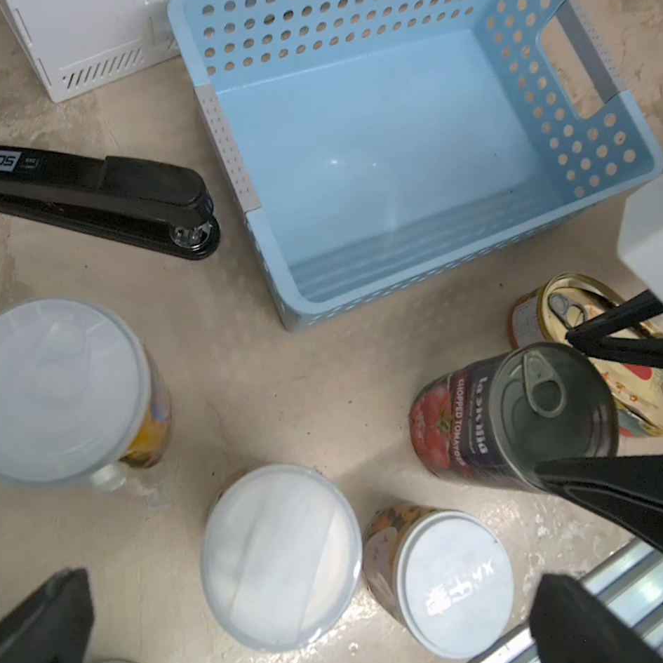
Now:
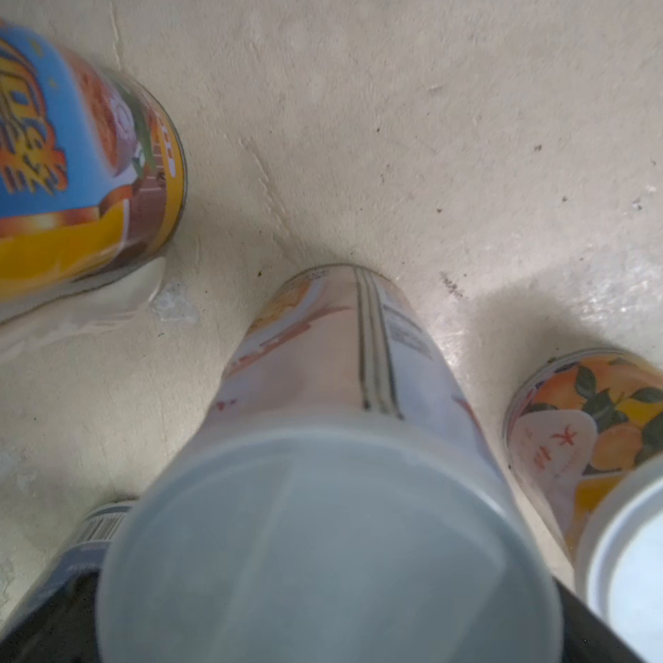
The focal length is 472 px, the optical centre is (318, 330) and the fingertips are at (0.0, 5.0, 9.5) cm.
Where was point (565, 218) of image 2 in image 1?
[368, 434]
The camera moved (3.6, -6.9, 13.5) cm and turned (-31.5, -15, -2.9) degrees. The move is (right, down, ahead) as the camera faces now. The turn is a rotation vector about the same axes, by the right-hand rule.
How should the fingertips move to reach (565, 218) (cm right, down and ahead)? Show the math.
Same point in image 1: (368, 434)
Lens distortion: small
Corrected for the turn = (368, 434) rotated by (31.5, 15, 2.9) degrees = (508, 170)
Parallax in x = 508 − 565 = -57 px
Pixels from centre = 508 − 318 = 190 px
Depth = (focal length × move right − pixels from centre × move ahead) / parallax = (472 × 3.6 − 190 × 13.5) / (-57) = (1699.2 − 2565) / (-57) = -865.8 / (-57) = 15.2 cm
Right of the camera ≈ 8.0 cm
Down from the camera ≈ -3.4 cm
Offset = (right, down, depth) − fingertips = (8.0, -3.4, 15.2) − (0.0, 5.0, 9.5) = (8.0, -8.4, 5.7) cm
Between the fingers? no
